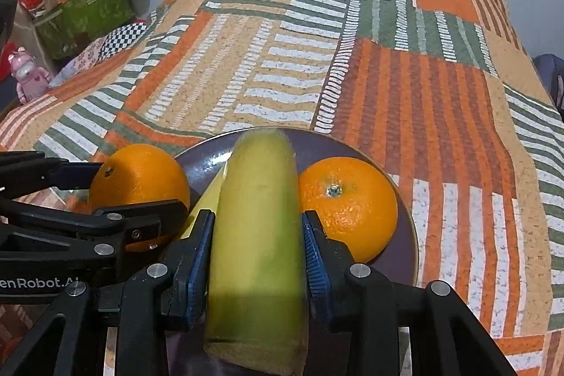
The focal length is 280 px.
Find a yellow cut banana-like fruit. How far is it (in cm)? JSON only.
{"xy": [257, 302], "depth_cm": 7.6}
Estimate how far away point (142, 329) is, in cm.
5.2
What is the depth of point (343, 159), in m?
0.145
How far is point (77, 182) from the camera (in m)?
0.153
